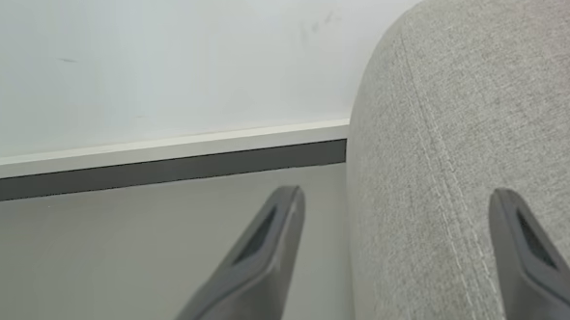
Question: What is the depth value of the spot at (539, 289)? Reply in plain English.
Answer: In this image, the depth of the spot at (539, 289) is roughly 6.7 cm.

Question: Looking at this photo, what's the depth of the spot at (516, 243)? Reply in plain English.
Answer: The distance between the lens and the spot at (516, 243) is 7.7 cm.

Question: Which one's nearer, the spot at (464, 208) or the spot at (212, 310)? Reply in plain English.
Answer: The spot at (464, 208) and the spot at (212, 310) differ in depth, and the closer of them is the spot at (212, 310).

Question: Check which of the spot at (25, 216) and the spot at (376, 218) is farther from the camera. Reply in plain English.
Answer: Of the two, the spot at (25, 216) and the spot at (376, 218), the farther is the spot at (25, 216).

